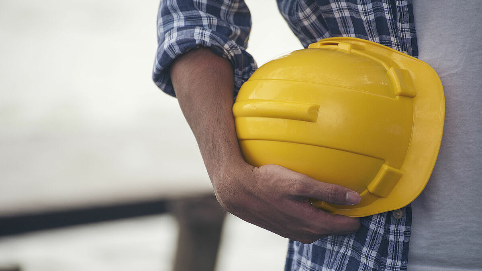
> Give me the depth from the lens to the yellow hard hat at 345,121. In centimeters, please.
~54.2 centimeters
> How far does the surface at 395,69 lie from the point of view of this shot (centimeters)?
~56.0 centimeters
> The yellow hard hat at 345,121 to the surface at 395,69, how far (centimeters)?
~8.7 centimeters
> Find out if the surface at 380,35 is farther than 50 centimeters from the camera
Yes
